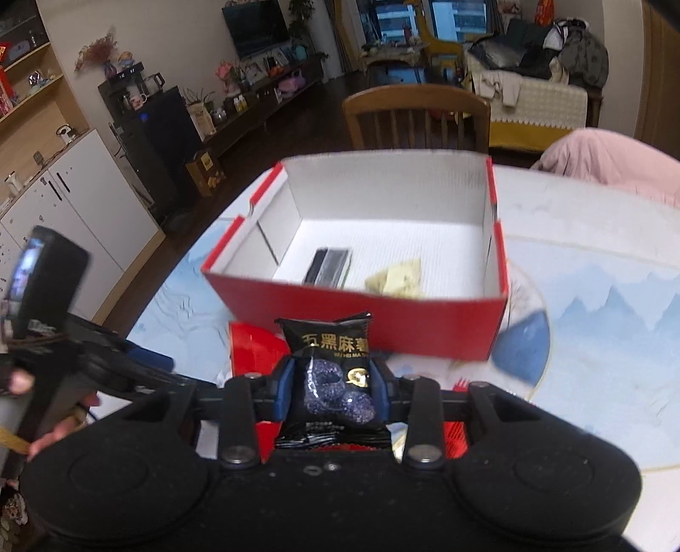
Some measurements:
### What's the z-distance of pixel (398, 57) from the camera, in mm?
around 2609 mm

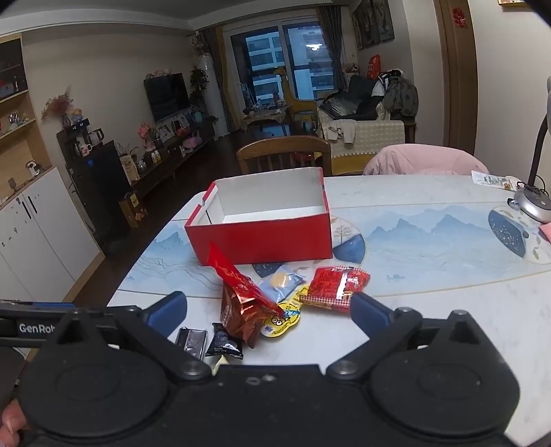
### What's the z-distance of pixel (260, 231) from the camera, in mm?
around 474 mm

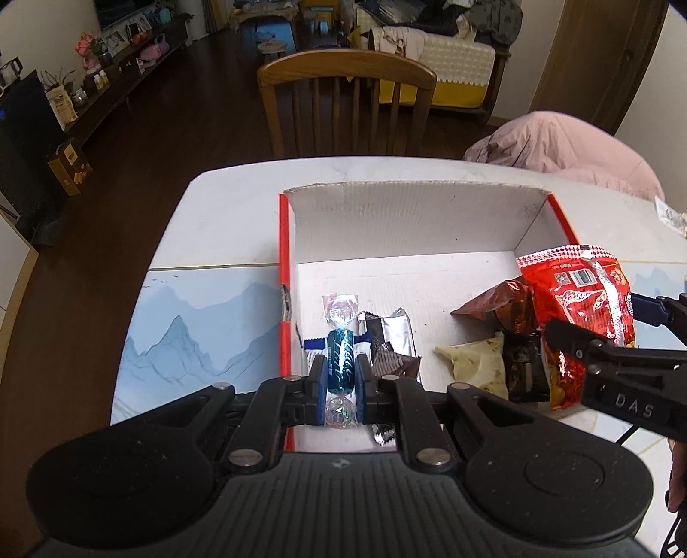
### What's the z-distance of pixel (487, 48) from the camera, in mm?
around 1315 mm

